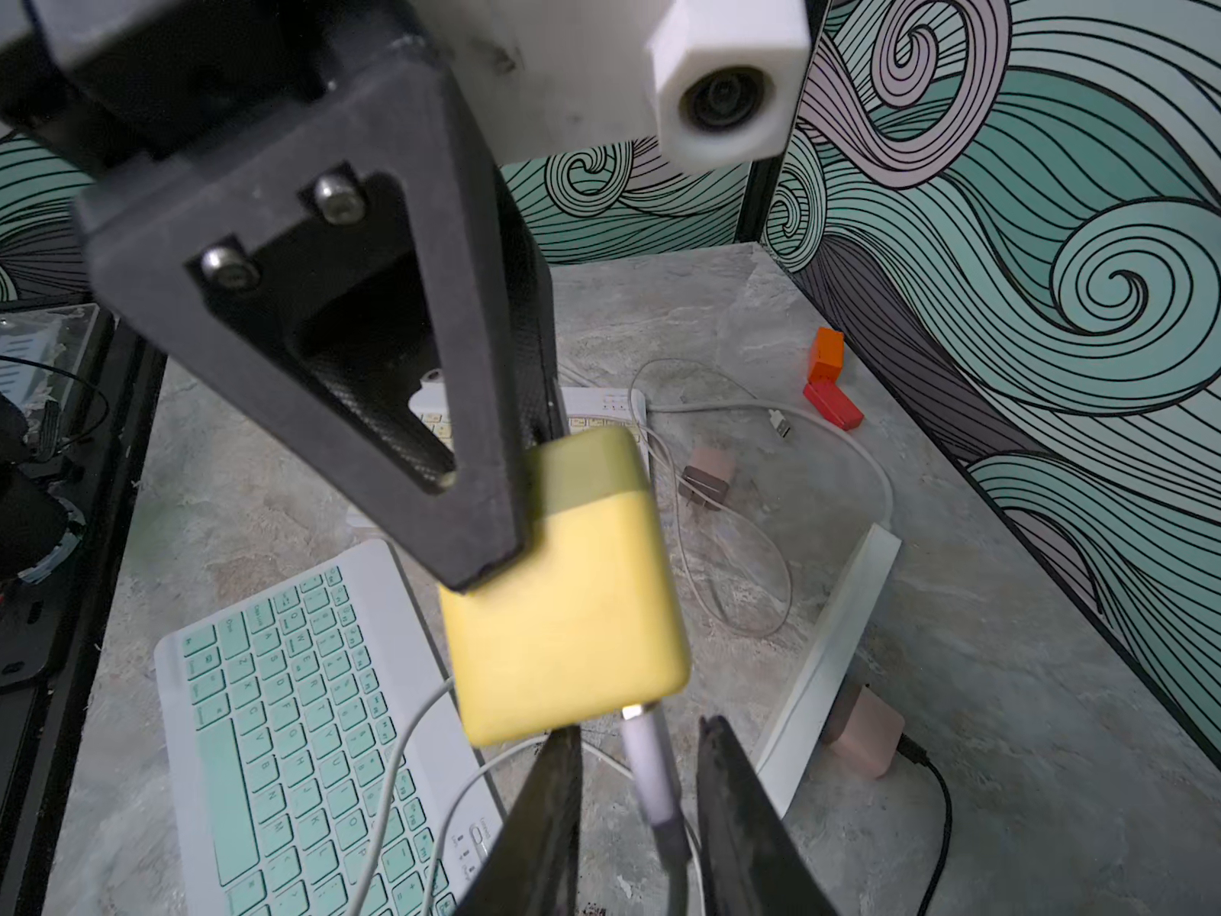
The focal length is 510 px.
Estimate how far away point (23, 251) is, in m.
0.506
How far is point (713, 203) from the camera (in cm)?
74.6
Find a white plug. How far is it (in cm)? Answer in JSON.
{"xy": [649, 762], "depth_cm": 9.2}
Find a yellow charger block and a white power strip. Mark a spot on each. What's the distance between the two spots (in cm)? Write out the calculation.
Yellow charger block: pixel (565, 587), depth ≈ 9.2 cm
White power strip: pixel (824, 643), depth ≈ 38.9 cm
Offset across the image ≈ 19.5 cm
Depth offset = 38.9 - 9.2 = 29.7 cm
Straight-line distance = √(offset across the image² + depth offset²) = √(19.5² + 29.7²) = 35.5 cm
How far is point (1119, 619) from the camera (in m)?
0.439
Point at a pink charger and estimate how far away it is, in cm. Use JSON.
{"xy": [865, 729], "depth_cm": 34.6}
